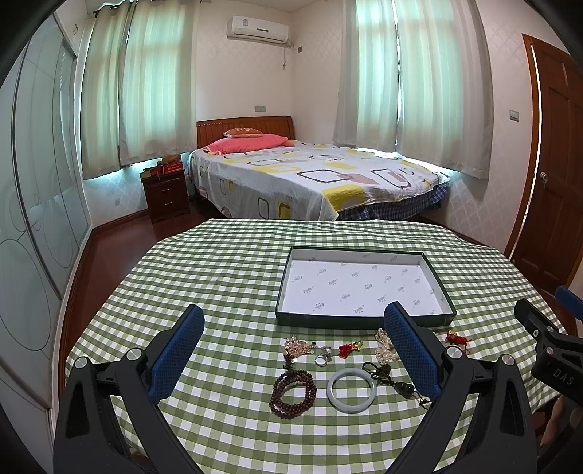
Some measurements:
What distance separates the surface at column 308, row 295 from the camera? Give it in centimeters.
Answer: About 42.4 centimeters.
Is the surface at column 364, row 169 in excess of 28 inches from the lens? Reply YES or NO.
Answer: YES
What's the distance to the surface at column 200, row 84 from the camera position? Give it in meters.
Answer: About 1.936 meters.
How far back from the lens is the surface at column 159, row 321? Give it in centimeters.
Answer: Close to 35.2 centimeters.
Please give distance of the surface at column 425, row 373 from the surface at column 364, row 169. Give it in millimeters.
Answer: Looks like 1336 millimeters.
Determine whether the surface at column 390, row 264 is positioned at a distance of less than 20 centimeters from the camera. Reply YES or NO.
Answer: NO
